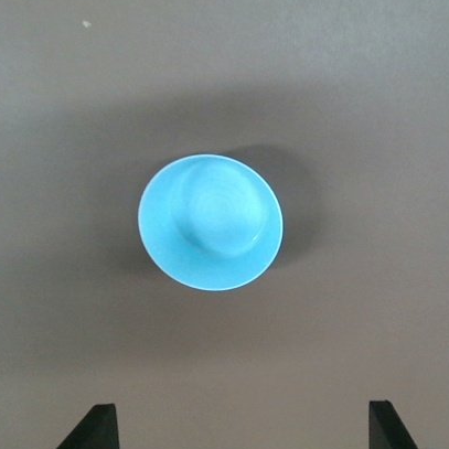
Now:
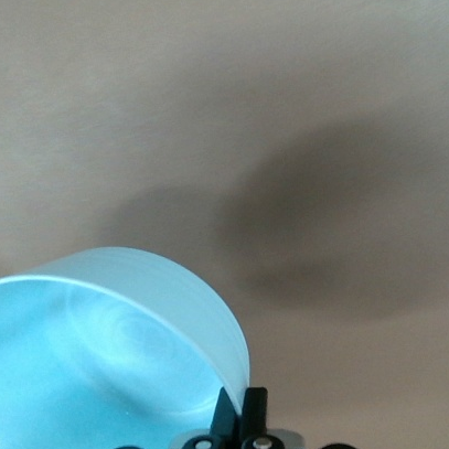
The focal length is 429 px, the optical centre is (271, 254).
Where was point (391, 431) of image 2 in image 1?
[59, 319]
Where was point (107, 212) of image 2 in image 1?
out of view
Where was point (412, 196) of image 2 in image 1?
[57, 152]
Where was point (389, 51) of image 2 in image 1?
[38, 63]
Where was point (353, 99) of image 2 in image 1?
[19, 86]
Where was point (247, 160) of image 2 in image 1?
out of view
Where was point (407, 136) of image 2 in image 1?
[51, 114]
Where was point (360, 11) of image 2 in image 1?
[20, 36]
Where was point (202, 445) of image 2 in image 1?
on the gripper
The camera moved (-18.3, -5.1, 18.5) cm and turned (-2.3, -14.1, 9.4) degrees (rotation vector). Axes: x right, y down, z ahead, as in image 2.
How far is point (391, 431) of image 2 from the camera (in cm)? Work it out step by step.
In image 1: (59, 319)
Lens distortion: small
Corrected for the turn = (59, 319) rotated by (2.3, 14.1, -9.4) degrees = (189, 320)
Disparity in x = 189 - 391 = -202 px
Pixels from centre = 189 - 271 = -82 px
Depth = (focal length × move right - pixels from centre × move ahead) / disparity = (429 × (-18.3) - (-82) × 18.5) / (-202) = (-7850.7 - (-1517)) / (-202) = -6333.7 / (-202) = 31.4 cm
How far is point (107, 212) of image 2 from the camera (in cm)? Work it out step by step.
In image 1: out of view, so can't triangulate
Depth by eye ≈ 26.9 cm
